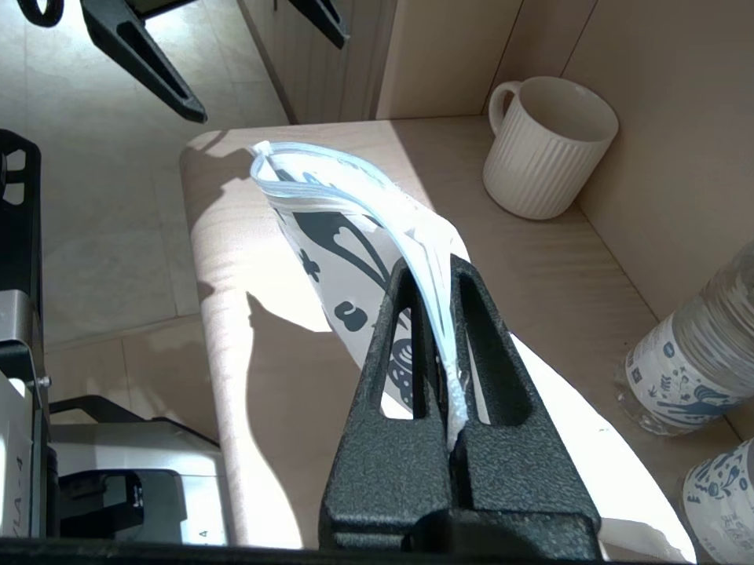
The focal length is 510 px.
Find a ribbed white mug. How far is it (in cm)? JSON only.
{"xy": [553, 163], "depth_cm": 41.6}
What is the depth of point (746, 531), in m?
0.269
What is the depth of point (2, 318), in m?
0.417
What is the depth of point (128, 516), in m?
0.741
